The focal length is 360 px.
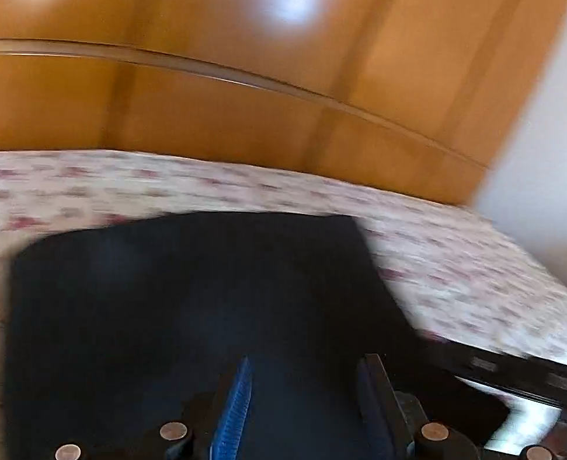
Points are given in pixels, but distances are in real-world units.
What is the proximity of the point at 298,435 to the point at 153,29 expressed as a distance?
1.749 ft

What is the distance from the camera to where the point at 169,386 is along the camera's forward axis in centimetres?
21.7

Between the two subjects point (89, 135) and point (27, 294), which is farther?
point (89, 135)

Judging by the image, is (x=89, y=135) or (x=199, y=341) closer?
(x=199, y=341)

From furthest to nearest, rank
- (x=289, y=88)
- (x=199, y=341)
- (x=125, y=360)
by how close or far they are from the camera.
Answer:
(x=289, y=88)
(x=199, y=341)
(x=125, y=360)

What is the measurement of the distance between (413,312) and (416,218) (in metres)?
0.398

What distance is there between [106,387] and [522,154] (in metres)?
1.272

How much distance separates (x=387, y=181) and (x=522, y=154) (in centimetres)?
56.0

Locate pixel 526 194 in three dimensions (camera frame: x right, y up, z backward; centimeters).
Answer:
(80.4, 13.9, -100.8)

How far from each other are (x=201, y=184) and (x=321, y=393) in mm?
353

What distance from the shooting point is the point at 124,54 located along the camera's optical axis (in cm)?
44.8

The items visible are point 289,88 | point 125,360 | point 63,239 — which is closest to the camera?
point 125,360

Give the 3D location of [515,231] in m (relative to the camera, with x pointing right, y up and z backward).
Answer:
(0.780, 0.011, -1.041)

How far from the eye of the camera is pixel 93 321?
236 millimetres

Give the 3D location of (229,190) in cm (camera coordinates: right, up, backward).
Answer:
(-7.9, 5.9, -52.8)

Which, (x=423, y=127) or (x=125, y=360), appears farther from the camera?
(x=423, y=127)

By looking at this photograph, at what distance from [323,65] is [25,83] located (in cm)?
50.0

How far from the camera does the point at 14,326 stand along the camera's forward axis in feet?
0.672

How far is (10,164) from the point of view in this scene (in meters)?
0.380

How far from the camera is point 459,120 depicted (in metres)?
0.872

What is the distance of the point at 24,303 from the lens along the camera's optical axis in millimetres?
223

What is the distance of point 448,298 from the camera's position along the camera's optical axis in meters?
0.496

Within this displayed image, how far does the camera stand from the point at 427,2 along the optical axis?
60.0 centimetres
